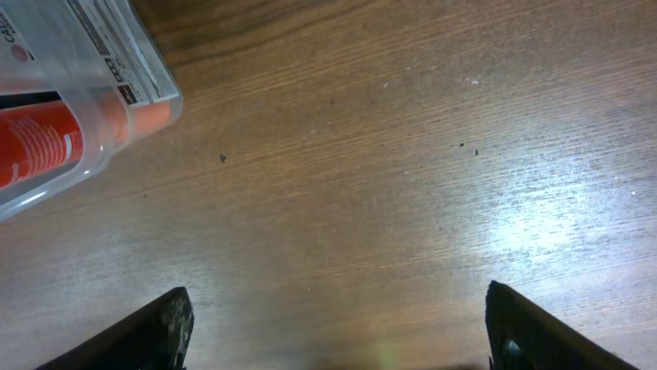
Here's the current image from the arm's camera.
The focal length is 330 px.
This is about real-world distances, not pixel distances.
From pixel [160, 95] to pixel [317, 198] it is 4.8 inches.
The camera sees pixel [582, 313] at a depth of 10.3 inches.
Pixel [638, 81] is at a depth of 7.8 inches.
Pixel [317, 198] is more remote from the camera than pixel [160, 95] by 2.0 inches.
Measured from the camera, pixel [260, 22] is 8.1 inches away.
